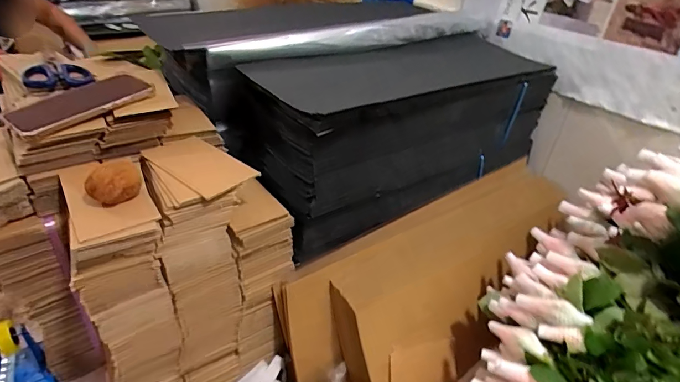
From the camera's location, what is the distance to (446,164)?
71.0cm

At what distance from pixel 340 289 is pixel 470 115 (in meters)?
0.361

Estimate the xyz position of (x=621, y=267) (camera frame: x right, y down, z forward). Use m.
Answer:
(0.382, 0.104, 0.539)

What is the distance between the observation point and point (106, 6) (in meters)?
2.196

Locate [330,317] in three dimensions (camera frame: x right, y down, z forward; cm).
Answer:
(-1.4, 19.6, 61.8)

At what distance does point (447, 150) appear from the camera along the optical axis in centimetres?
68.9

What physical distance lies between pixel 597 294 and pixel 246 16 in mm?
808

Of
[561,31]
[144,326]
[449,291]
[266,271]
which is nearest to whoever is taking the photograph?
[144,326]

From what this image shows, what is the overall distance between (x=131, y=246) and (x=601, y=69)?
0.810 meters

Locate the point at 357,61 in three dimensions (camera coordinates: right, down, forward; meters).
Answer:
(0.031, -0.232, 0.715)

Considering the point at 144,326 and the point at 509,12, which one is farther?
the point at 509,12

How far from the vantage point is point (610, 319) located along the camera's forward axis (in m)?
0.498

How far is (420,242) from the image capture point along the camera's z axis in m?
0.698

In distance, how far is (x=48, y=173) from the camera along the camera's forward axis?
1.608ft

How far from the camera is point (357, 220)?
64.3 centimetres

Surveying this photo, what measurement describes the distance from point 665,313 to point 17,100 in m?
0.905

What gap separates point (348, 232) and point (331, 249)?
4.0cm

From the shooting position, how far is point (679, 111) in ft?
2.138

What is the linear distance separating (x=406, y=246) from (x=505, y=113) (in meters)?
0.314

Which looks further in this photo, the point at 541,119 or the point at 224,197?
the point at 541,119

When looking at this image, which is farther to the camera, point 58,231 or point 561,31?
point 561,31

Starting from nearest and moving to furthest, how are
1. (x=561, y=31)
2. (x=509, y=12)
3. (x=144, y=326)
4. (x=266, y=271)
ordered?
(x=144, y=326), (x=266, y=271), (x=561, y=31), (x=509, y=12)

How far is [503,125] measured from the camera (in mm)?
762
